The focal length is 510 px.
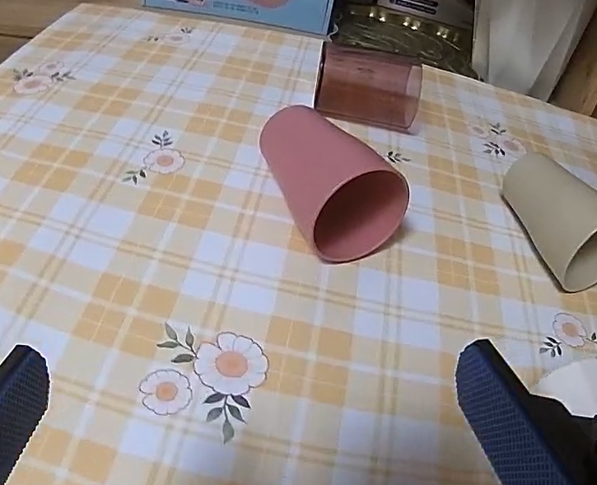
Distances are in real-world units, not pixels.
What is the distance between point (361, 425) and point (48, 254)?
8.43 inches

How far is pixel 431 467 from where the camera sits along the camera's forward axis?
246 millimetres

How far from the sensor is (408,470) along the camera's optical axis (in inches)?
9.58

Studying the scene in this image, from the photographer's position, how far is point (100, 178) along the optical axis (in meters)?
0.35

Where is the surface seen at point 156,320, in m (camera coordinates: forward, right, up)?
(0.279, -0.080, -0.045)

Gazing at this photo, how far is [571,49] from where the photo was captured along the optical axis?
554 mm

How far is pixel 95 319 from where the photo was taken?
10.65 inches

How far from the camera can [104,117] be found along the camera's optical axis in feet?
1.32

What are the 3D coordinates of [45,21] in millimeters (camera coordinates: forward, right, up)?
(596, -350, 306)

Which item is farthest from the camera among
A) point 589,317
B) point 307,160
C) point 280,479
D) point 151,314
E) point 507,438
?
point 589,317

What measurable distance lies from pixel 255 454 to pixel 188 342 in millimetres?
74

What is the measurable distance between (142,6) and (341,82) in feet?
1.33

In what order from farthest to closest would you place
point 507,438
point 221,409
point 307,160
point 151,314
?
point 307,160, point 151,314, point 221,409, point 507,438

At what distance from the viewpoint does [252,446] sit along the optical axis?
0.786 ft

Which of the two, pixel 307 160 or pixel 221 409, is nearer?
pixel 221 409

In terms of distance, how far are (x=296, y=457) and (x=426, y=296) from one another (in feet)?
0.47

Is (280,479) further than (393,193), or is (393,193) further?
(393,193)

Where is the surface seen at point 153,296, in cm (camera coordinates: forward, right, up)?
(29.0, -8.5, -3.2)

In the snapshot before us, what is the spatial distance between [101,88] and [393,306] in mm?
324

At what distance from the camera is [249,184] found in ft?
1.23

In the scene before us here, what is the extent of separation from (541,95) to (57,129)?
589 mm

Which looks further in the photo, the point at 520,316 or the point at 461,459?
the point at 520,316

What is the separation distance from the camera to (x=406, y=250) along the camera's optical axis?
1.167 feet
